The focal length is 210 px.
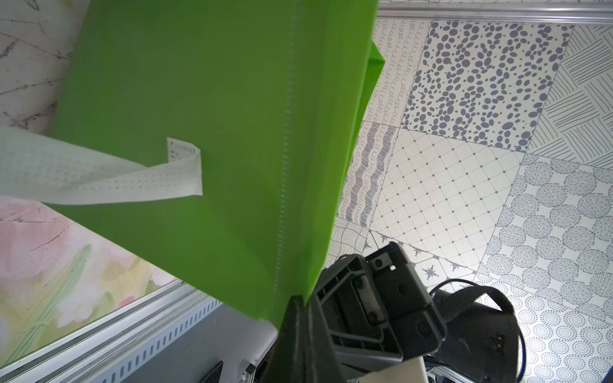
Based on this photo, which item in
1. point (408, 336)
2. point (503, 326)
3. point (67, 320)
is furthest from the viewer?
point (67, 320)

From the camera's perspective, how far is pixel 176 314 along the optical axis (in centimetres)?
40.2

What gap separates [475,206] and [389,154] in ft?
0.96

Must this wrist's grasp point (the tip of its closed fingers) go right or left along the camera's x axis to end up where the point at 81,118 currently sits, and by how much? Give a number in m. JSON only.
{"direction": "left", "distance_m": 0.180}

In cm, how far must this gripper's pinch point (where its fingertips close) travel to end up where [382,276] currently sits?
10.2

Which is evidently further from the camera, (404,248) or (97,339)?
(404,248)

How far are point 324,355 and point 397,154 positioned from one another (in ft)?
2.51

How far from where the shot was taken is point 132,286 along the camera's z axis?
0.31 meters

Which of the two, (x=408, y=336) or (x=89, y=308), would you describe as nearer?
(x=408, y=336)

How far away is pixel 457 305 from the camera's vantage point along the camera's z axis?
0.623 feet

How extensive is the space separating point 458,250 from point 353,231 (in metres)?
0.34

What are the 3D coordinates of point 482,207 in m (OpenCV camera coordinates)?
(0.546, 0.060, 0.650)

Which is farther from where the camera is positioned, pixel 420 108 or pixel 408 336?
pixel 420 108

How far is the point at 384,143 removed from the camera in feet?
2.49

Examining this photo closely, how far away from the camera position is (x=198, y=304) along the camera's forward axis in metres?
0.45

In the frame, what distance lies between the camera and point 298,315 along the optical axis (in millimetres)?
80

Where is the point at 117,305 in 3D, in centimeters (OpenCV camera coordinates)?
(-25.9, 15.7, 30.1)

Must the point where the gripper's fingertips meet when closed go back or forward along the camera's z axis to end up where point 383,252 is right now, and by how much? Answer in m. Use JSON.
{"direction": "forward", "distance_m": 0.080}

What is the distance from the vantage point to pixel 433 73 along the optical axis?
26.88 inches

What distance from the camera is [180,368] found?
45.2cm

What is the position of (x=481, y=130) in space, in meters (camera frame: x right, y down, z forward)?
(0.533, -0.156, 0.639)

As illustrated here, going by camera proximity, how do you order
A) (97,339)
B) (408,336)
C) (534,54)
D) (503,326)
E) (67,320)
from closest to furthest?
(408,336) → (503,326) → (67,320) → (97,339) → (534,54)

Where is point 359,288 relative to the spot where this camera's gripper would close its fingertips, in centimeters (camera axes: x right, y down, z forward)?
(4.1, 1.9, 6.1)

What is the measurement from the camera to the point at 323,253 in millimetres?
91

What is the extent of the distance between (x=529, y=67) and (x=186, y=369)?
1116 mm

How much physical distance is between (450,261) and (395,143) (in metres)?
0.40

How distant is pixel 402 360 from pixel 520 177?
2.419 feet
